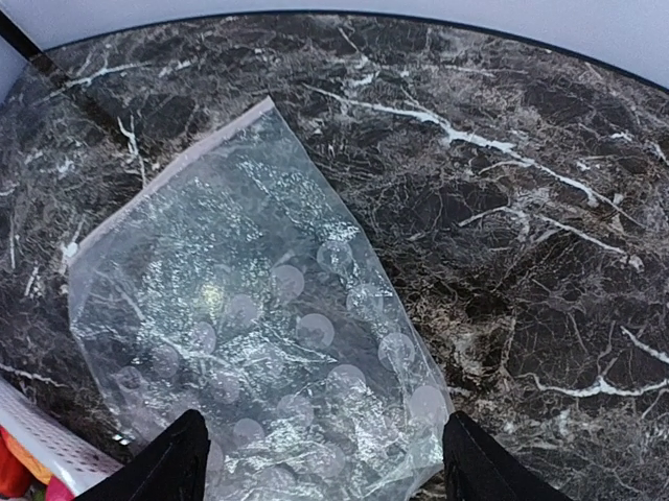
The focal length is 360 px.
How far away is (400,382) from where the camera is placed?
0.225 metres

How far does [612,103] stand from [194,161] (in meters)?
0.413

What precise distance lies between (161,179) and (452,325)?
0.918ft

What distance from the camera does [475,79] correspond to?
0.285m

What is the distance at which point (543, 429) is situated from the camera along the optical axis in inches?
7.70

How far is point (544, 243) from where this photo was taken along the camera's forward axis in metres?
0.233

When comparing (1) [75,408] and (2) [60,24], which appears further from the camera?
(2) [60,24]

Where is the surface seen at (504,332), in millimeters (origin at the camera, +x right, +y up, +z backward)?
(124, -56, -222)

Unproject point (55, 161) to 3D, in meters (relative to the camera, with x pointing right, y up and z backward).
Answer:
(-0.347, 0.116, -0.363)

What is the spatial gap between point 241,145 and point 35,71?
57.8cm

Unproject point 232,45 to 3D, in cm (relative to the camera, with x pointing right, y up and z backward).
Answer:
(-10.5, 23.5, -35.4)

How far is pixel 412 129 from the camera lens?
0.917ft

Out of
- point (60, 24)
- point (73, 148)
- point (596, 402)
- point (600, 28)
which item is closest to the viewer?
point (596, 402)

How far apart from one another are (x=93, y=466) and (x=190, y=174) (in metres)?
0.257

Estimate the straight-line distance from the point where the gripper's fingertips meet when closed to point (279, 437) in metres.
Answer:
0.159

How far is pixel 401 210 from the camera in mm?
261

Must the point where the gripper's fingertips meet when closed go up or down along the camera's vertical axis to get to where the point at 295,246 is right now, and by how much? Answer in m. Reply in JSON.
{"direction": "up", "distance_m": 0.055}

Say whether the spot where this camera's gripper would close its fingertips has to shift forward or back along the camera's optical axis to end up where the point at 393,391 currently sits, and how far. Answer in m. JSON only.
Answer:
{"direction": "forward", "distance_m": 0.130}

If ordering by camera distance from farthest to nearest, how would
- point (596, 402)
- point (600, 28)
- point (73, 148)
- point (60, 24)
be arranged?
point (60, 24)
point (73, 148)
point (600, 28)
point (596, 402)

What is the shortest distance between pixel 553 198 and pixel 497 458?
24.3 centimetres

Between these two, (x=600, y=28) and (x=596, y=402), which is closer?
(x=596, y=402)

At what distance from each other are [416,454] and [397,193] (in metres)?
0.189

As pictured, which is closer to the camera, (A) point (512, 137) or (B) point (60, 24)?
(A) point (512, 137)

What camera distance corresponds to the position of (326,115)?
298mm

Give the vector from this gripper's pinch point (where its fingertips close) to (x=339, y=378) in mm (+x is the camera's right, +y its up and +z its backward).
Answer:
(9, -34, -139)

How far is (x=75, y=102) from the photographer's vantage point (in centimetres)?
39.3

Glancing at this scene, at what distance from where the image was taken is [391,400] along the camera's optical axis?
22.2 cm
